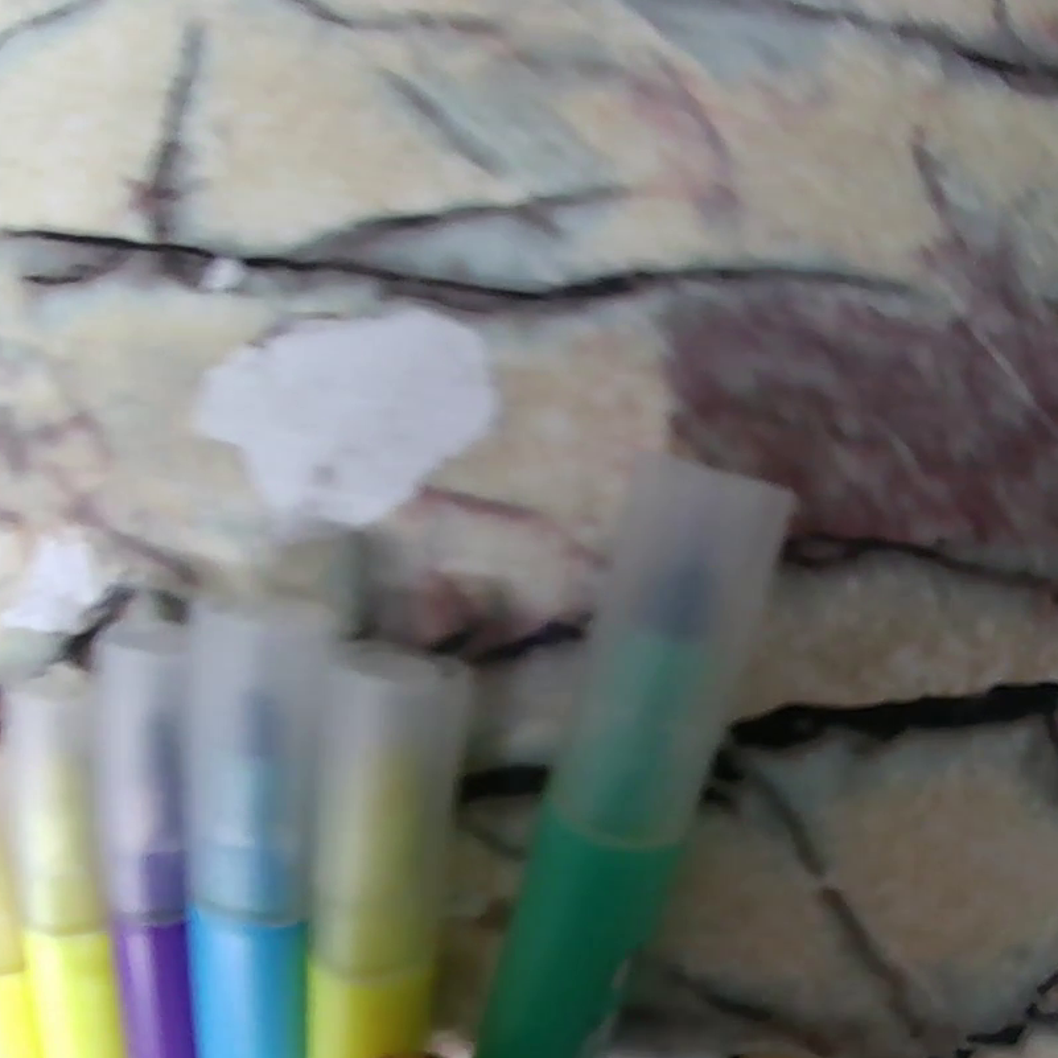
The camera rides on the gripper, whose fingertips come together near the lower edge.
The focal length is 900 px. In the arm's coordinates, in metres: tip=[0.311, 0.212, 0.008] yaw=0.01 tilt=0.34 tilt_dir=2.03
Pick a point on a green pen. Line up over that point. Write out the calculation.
Green pen: at (573, 908)
Spot straight below the gripper: (614, 1027)
Gap right in the picture ≈ -0.003 m
Gap up in the picture ≈ 0.018 m
Picture right, in the arm's axes = (cos(yaw), sin(yaw)) = (cos(0.01), sin(0.01)) = (1.000, 0.010)
Picture up, in the arm's axes = (-sin(yaw), cos(yaw)) = (-0.010, 1.000)
Move = gap right * picture right + gap up * picture up = -0.003 * (1.000, 0.010) + 0.018 * (-0.010, 1.000) = (-0.003, 0.018) m
New position = tip + move = (0.311, 0.212) + (-0.003, 0.018) = (0.308, 0.230) m
Distance to move = sqrt((-0.003)^2 + 0.018^2) = 0.018 m
Lined up before moving (within 0.02 m)? 0.018 < 0.02, so yes
